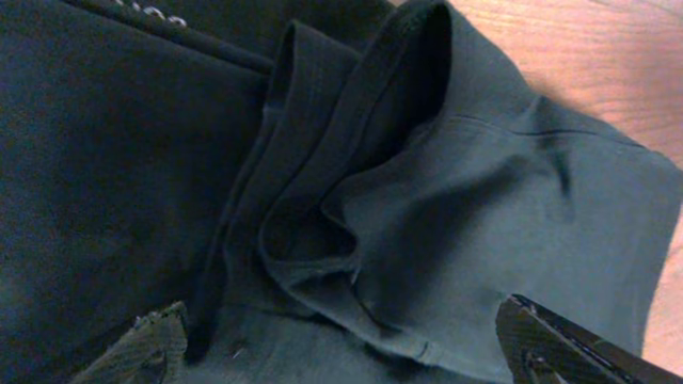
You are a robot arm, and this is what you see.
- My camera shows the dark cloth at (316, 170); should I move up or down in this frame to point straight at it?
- Direction: up.
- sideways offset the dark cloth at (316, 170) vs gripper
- Roughly 9 millimetres to the left for the dark cloth at (316, 170).
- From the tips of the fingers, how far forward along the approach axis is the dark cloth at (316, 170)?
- Estimated 45 millimetres.
